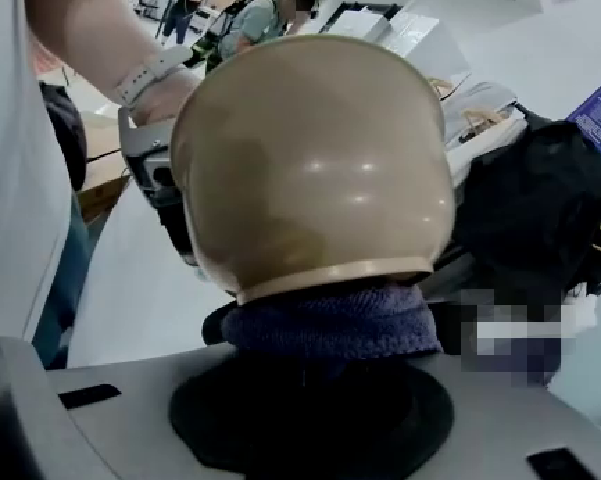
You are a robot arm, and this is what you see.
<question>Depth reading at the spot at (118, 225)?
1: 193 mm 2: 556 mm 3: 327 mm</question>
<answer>3: 327 mm</answer>
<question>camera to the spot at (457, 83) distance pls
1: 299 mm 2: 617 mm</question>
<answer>2: 617 mm</answer>
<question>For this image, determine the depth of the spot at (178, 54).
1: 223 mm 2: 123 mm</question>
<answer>2: 123 mm</answer>
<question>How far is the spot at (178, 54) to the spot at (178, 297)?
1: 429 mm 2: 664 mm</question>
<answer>1: 429 mm</answer>
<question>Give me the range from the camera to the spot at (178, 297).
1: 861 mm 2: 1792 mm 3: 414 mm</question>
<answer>3: 414 mm</answer>
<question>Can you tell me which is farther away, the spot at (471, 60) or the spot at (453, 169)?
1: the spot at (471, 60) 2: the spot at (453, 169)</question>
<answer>1: the spot at (471, 60)</answer>
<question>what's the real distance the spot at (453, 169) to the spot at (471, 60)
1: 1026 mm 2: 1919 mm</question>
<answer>1: 1026 mm</answer>
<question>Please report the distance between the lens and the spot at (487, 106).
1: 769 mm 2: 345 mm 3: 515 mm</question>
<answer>3: 515 mm</answer>
